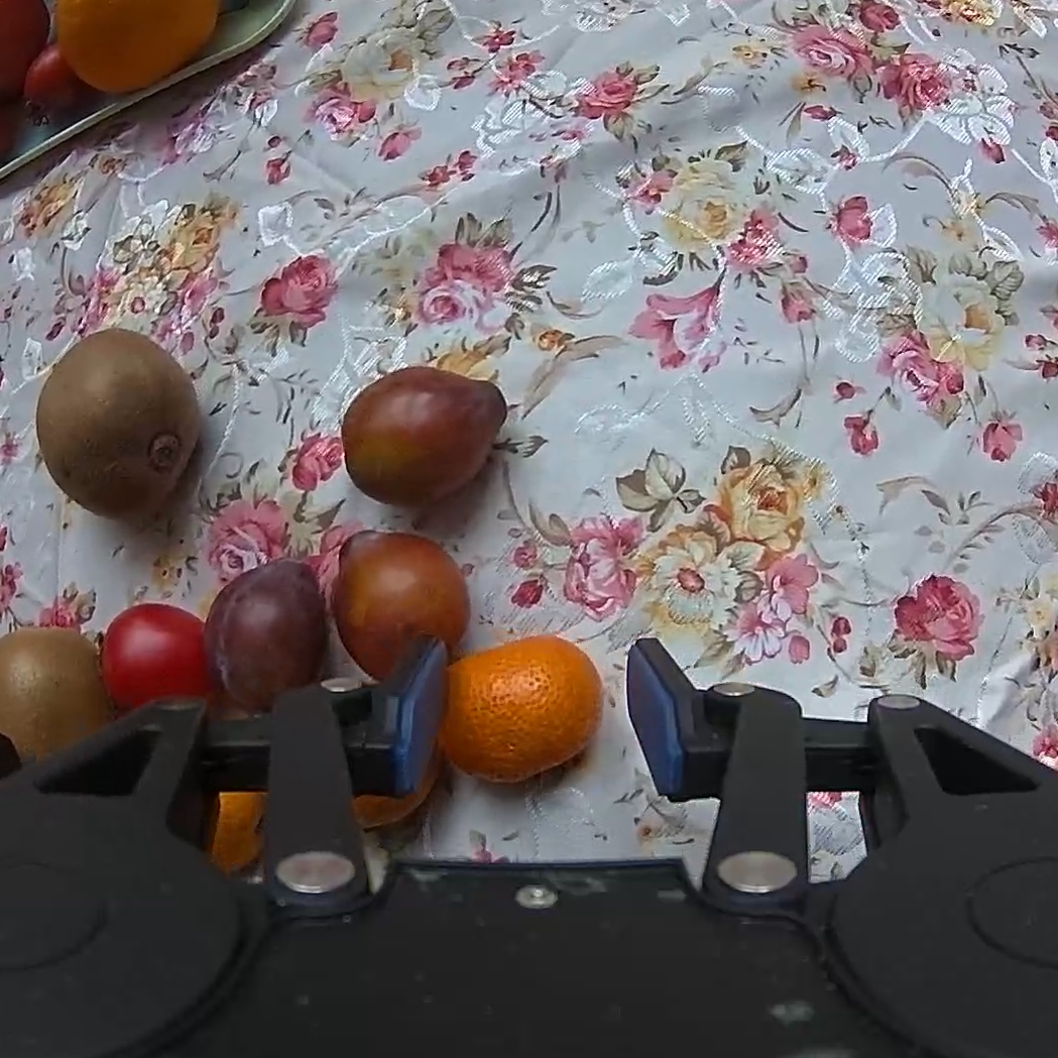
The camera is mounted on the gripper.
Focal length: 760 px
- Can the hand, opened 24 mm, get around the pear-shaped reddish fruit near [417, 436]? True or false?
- false
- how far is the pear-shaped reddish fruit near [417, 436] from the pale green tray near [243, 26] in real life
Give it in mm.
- 198 mm
